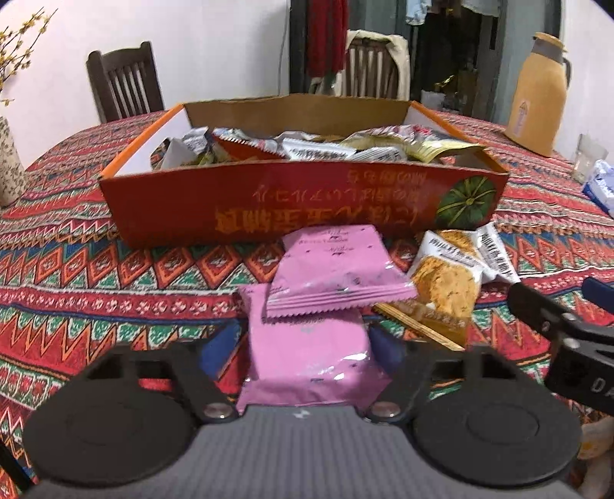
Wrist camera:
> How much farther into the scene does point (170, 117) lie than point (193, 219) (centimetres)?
9.2 cm.
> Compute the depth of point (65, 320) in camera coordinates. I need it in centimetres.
15.8 cm.
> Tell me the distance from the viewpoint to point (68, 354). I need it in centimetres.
13.9 cm.
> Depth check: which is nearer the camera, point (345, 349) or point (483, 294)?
Point (345, 349).
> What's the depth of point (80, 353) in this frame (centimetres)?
14.1 cm.
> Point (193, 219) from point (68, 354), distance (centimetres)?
13.8 cm.
